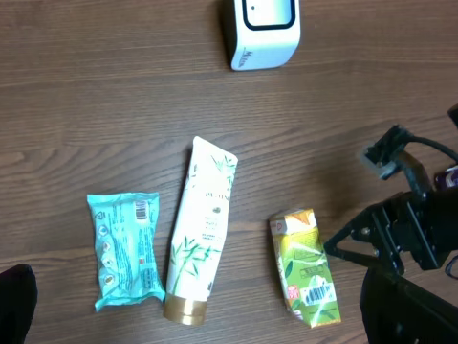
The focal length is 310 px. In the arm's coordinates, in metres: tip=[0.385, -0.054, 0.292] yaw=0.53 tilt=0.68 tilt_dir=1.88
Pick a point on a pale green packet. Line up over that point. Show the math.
Pale green packet: pixel (125, 213)
Going straight down, the gripper lands at: (149, 249)
Offset right in the picture ≈ -0.028 m
Offset up in the picture ≈ 0.041 m
Picture right, in the arm's axes = (cos(yaw), sin(yaw)) = (cos(0.53), sin(0.53)) = (0.863, 0.506)
Picture up, in the arm's axes = (-sin(yaw), cos(yaw)) = (-0.506, 0.863)
Move = offset right * picture right + offset up * picture up = -0.028 * (0.863, 0.506) + 0.041 * (-0.506, 0.863) = (-0.045, 0.021) m
New position = tip + move = (0.385, -0.054) + (-0.045, 0.021) = (0.340, -0.033) m
Distance to move = sqrt((-0.045)^2 + 0.021^2) = 0.050 m
Lined up before moving (within 0.02 m)? 0.050 >= 0.02, so no
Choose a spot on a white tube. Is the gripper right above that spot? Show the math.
White tube: pixel (199, 234)
Going straight down, the gripper lands at: (149, 249)
Offset right in the picture ≈ 0.057 m
Offset up in the picture ≈ 0.019 m
Picture right, in the arm's axes = (cos(yaw), sin(yaw)) = (cos(0.53), sin(0.53)) = (0.863, 0.506)
Picture up, in the arm's axes = (-sin(yaw), cos(yaw)) = (-0.506, 0.863)
Move = offset right * picture right + offset up * picture up = 0.057 * (0.863, 0.506) + 0.019 * (-0.506, 0.863) = (0.040, 0.045) m
New position = tip + move = (0.385, -0.054) + (0.040, 0.045) = (0.425, -0.009) m
Distance to move = sqrt(0.040^2 + 0.045^2) = 0.060 m
Lined up (within 0.02 m)? 0.060 >= 0.02, so no
